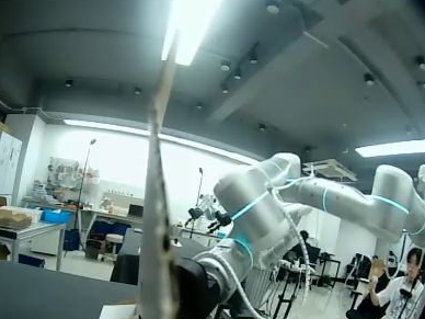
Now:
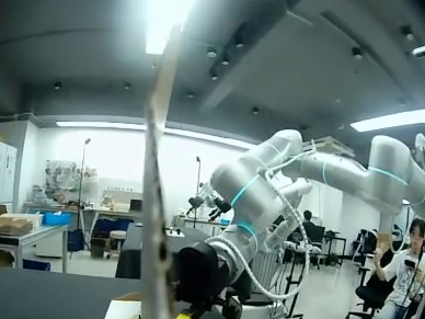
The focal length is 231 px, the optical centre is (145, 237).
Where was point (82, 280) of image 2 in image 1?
[79, 280]
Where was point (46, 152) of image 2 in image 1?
[50, 149]
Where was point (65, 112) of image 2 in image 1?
[73, 110]
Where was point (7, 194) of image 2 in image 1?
[7, 187]
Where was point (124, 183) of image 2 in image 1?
[125, 188]
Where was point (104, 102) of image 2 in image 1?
[113, 105]
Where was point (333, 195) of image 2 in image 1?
[331, 218]
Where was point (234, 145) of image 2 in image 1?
[238, 159]
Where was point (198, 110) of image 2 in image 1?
[206, 121]
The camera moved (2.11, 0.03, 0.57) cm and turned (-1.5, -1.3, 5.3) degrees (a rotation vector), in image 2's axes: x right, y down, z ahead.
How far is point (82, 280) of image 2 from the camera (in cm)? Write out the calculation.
Match in image 1: (79, 280)
Lens distortion: small
With the camera's turn undone = (79, 280) rotated by (1.5, 1.3, -5.3) degrees = (89, 279)
Parallax in x = 89 − 82 = 7 px, too small to triangulate
Depth ≈ 68.2 cm
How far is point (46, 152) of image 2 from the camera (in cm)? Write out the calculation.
Match in image 1: (50, 149)
Lens distortion: too large to triangulate
Depth ≈ 431.4 cm
